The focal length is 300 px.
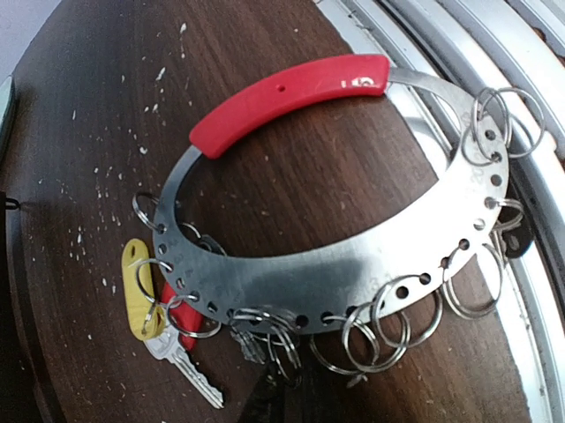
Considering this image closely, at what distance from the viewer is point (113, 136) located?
0.152 metres

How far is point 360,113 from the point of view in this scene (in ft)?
0.328

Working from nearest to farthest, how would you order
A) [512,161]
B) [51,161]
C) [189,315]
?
[512,161] < [189,315] < [51,161]

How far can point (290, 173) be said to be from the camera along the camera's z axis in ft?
0.351

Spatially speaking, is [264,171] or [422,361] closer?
[422,361]

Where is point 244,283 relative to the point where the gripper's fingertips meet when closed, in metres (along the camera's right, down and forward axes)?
(-0.017, -0.031, 0.004)

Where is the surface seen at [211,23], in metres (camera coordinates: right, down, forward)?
(-0.044, -0.108, 0.135)

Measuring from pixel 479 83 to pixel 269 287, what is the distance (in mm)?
104

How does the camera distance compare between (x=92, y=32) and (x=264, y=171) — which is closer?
(x=264, y=171)

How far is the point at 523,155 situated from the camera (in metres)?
0.077

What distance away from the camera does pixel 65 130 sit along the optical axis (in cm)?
18.2

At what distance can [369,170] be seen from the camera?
0.097 meters

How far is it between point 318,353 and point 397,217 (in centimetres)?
5.2

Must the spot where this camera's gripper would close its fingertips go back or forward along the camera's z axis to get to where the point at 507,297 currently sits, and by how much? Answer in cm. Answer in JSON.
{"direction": "back", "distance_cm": 1.8}

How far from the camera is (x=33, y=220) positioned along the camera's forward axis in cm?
18.9

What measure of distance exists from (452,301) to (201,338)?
96 millimetres

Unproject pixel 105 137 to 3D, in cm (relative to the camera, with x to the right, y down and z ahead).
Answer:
(-11.5, -5.2, 15.5)

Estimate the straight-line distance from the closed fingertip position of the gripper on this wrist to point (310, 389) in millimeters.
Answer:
20

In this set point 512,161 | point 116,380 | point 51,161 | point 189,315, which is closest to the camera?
point 512,161

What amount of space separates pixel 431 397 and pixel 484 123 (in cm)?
9.3

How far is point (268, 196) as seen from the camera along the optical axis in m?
0.109

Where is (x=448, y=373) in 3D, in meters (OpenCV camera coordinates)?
(0.051, 0.050, 0.079)

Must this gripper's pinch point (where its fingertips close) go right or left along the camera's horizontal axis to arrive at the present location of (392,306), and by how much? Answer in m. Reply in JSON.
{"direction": "right", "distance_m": 0.029}

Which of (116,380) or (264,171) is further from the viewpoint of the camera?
(116,380)

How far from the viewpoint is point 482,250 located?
0.263 feet

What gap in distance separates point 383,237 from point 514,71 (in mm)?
82

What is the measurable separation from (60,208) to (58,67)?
0.181m
